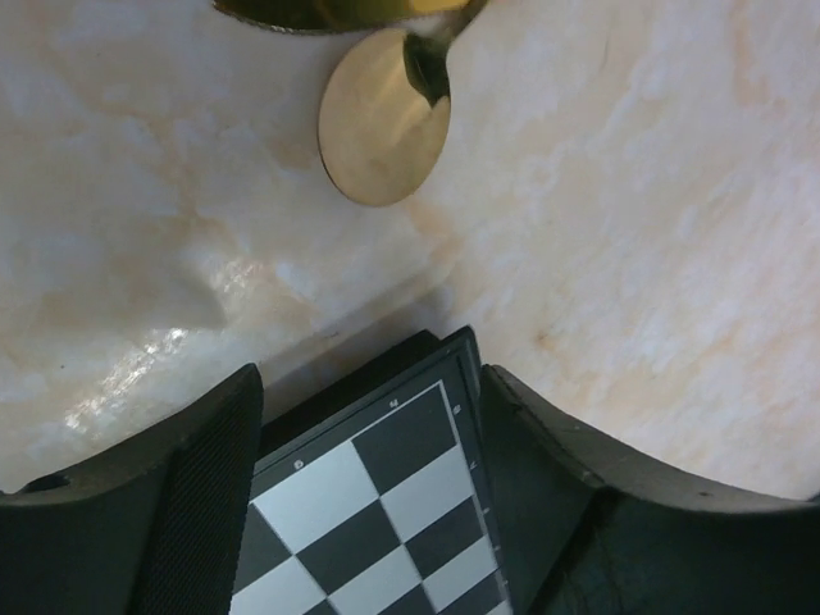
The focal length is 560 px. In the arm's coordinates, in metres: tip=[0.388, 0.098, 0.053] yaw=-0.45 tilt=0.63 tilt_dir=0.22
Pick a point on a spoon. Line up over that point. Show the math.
Spoon: at (383, 118)
Spot straight below the gripper: (317, 324)
Error right in the image ≈ 0.019 m
Error up in the image ≈ 0.062 m
Image right, in the arm's axes = (cos(yaw), sin(yaw)) = (cos(-0.45), sin(-0.45)) = (0.900, -0.435)
Image up, in the arm's axes = (-sin(yaw), cos(yaw)) = (0.435, 0.900)
Move = error right × image right + error up × image up = 0.019 × (0.900, -0.435) + 0.062 × (0.435, 0.900) = (0.044, 0.048) m
Target = tip + move = (0.388, 0.098) + (0.044, 0.048) = (0.432, 0.146) m
Distance to move = √(0.044² + 0.048²) = 0.065 m
Lined up before the move (within 0.02 m)? 0.065 ≥ 0.02, so no
